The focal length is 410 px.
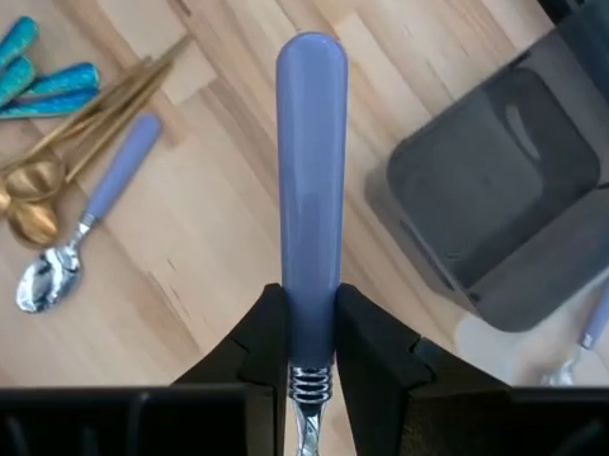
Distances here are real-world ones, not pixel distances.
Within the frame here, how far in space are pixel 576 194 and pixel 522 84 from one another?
100mm

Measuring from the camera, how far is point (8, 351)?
288 mm

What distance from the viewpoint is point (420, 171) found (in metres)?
0.331

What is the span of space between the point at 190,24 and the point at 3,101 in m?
0.149

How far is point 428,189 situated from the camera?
0.332m

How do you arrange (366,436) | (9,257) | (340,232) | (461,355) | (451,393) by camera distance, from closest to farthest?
(451,393) → (366,436) → (340,232) → (9,257) → (461,355)

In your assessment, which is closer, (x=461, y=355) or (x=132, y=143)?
(x=132, y=143)

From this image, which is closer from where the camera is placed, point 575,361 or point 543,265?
point 543,265

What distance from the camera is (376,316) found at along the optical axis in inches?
3.40

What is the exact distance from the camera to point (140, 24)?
1.005ft

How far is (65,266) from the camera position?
0.285m

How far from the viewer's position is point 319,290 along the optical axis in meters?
0.099

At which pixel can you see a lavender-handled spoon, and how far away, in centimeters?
(308, 152), 9.6 centimeters

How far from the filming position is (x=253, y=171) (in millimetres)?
315

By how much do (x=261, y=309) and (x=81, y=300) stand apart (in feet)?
0.863

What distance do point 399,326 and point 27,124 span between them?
12.78 inches

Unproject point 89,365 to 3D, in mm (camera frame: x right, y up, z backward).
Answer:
(-160, -103, -295)

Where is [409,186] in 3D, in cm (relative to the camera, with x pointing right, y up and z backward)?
(8.2, 3.2, -33.0)
